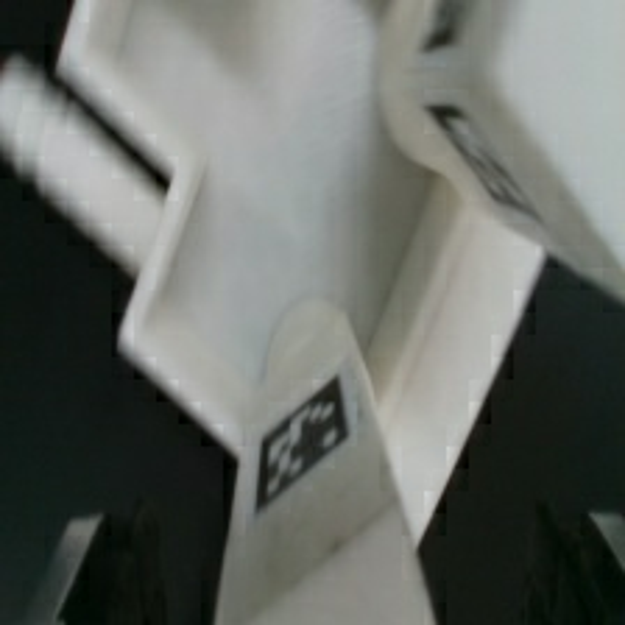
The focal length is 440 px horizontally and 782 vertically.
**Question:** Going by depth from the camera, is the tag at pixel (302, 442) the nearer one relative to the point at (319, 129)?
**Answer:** yes

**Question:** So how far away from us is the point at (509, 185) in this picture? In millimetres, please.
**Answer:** 85 mm

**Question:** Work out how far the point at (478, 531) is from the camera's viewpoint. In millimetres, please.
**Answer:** 170 mm

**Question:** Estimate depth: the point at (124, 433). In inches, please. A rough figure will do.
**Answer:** 6 in

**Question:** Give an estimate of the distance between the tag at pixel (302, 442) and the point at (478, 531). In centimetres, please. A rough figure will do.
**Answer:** 11 cm

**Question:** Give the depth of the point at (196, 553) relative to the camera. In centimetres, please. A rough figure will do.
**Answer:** 16 cm

